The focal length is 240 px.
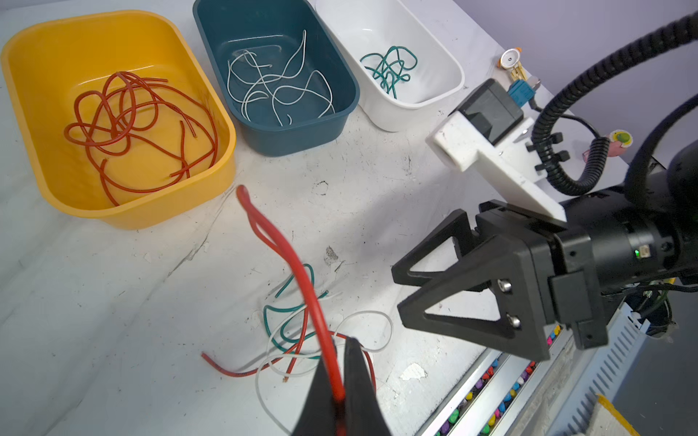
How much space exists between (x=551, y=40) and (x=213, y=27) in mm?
683

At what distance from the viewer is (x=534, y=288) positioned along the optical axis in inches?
5.02

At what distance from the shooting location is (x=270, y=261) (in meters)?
0.28

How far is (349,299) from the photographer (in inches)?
11.02

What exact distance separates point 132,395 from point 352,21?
567 mm

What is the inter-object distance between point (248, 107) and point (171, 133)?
10.3cm

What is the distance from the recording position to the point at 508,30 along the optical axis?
0.59 m

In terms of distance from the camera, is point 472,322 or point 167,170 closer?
point 472,322

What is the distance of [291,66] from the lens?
0.40 m

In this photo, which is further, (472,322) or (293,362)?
(293,362)

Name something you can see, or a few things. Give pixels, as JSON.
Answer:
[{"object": "red cable", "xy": [302, 275]}]

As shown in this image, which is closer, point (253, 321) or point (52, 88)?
point (253, 321)

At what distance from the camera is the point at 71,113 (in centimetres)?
29.6

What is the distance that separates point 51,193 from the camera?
20.1 cm

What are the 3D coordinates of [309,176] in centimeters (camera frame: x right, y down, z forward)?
(-4.5, -4.8, 33.2)

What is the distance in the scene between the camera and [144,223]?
0.25m

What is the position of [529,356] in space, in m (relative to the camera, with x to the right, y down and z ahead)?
(0.105, 0.075, 0.138)

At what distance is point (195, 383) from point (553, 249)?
29.4 cm
